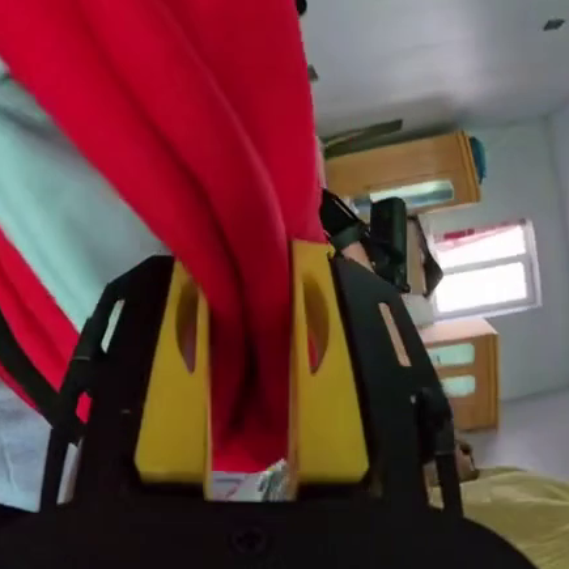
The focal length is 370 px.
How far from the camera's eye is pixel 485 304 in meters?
3.316

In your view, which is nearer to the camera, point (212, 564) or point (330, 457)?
point (212, 564)

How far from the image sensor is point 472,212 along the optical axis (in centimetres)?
310.0

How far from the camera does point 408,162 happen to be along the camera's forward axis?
8.988 feet

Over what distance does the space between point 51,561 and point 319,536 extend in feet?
0.136

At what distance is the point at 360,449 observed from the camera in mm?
70

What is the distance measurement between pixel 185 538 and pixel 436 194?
3177 millimetres

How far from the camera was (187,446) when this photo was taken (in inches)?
2.65

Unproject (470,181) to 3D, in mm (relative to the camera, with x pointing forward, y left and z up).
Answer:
(2752, -1527, 807)

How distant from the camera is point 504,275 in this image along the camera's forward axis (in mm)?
3224

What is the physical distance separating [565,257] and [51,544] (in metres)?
3.933

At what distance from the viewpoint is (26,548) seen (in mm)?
41

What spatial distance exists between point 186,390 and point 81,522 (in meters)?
0.035

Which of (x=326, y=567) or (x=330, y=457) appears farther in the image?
(x=330, y=457)

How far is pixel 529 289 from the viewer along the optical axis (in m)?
3.182

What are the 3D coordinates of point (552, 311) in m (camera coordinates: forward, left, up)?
(3.066, -2.580, -0.305)

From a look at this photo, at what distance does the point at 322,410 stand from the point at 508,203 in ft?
11.914

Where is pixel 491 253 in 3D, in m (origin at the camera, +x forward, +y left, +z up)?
(3.204, -1.949, 0.263)

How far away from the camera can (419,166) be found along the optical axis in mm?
2749
